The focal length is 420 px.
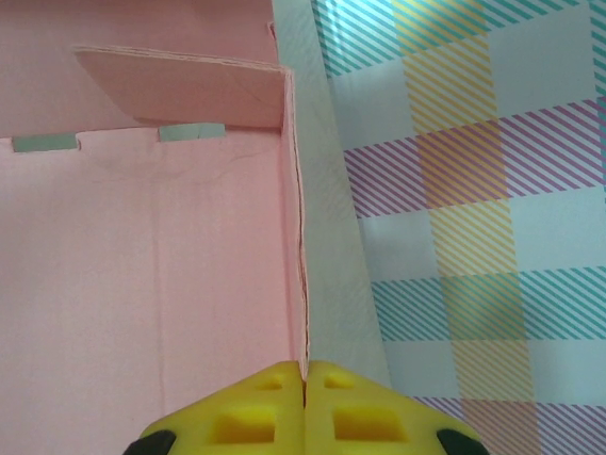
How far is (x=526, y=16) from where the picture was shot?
409mm

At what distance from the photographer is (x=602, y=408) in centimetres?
49.0

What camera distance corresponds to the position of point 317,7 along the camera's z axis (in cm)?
47.7

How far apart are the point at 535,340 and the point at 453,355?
0.098 m

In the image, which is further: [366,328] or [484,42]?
[366,328]

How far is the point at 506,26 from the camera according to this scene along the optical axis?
1.366 ft

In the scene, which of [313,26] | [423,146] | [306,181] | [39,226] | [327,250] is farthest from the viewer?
[423,146]

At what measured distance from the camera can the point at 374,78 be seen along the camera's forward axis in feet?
1.566

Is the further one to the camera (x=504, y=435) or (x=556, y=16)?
(x=504, y=435)

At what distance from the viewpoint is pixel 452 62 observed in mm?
444

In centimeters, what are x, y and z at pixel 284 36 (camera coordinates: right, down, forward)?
(-1.7, -17.5, 38.2)

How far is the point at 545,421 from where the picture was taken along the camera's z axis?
520mm

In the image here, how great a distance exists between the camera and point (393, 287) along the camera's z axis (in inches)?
21.35

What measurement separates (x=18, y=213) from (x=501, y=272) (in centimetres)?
48.6

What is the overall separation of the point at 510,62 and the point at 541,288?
0.820ft

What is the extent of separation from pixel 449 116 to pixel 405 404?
1.449 feet

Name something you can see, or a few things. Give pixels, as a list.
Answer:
- paper box (133,279)

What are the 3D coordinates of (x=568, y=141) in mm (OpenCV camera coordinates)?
(270, -88, 426)
